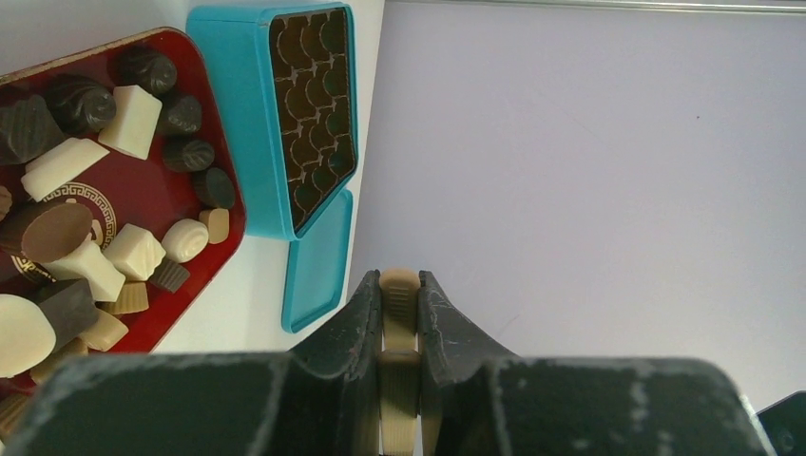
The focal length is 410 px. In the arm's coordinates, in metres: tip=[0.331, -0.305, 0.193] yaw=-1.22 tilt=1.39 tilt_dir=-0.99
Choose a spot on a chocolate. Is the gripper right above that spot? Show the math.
Chocolate: at (46, 230)
Going straight down, the gripper lands at: (33, 230)
Gap right in the image: about 0.004 m
Gap up in the image: about -0.004 m
Image right, in the arm's axes = (cos(yaw), sin(yaw)) = (cos(-1.22), sin(-1.22)) = (0.344, -0.939)
Image up, in the arm's axes = (-sin(yaw), cos(yaw)) = (0.939, 0.344)
Move = gap right * image right + gap up * image up = 0.004 * (0.344, -0.939) + (-0.004) * (0.939, 0.344) = (-0.002, -0.005) m
Goal = tip + move = (0.331, -0.305) + (-0.002, -0.005) = (0.329, -0.310) m
Distance to move = sqrt((-0.002)^2 + (-0.005)^2) = 0.005 m
Lined up (within 0.02 m)? 0.005 < 0.02, so yes
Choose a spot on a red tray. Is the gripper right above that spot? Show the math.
Red tray: at (132, 192)
Going straight down, the gripper lands at: (33, 230)
Gap right in the image: about 0.067 m
Gap up in the image: about -0.024 m, after correcting for the viewing angle (in raw pixels, the point is above the landing spot)
Image right, in the arm's axes = (cos(yaw), sin(yaw)) = (cos(-1.22), sin(-1.22)) = (0.344, -0.939)
Image up, in the arm's axes = (-sin(yaw), cos(yaw)) = (0.939, 0.344)
Move = gap right * image right + gap up * image up = 0.067 * (0.344, -0.939) + (-0.024) * (0.939, 0.344) = (0.001, -0.071) m
Goal = tip + move = (0.331, -0.305) + (0.001, -0.071) = (0.332, -0.376) m
Distance to move = sqrt(0.001^2 + (-0.071)^2) = 0.071 m
Lined up (within 0.02 m)? 0.071 >= 0.02, so no
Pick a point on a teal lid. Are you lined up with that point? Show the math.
Teal lid: at (317, 254)
Going straight down, the gripper lands at: (33, 230)
Gap right in the image: about 0.284 m
Gap up in the image: about -0.260 m
Image right, in the arm's axes = (cos(yaw), sin(yaw)) = (cos(-1.22), sin(-1.22)) = (0.344, -0.939)
Image up, in the arm's axes = (-sin(yaw), cos(yaw)) = (0.939, 0.344)
Move = gap right * image right + gap up * image up = 0.284 * (0.344, -0.939) + (-0.260) * (0.939, 0.344) = (-0.146, -0.356) m
Goal = tip + move = (0.331, -0.305) + (-0.146, -0.356) = (0.185, -0.661) m
Distance to move = sqrt((-0.146)^2 + (-0.356)^2) = 0.385 m
Lined up (within 0.02 m)? 0.385 >= 0.02, so no
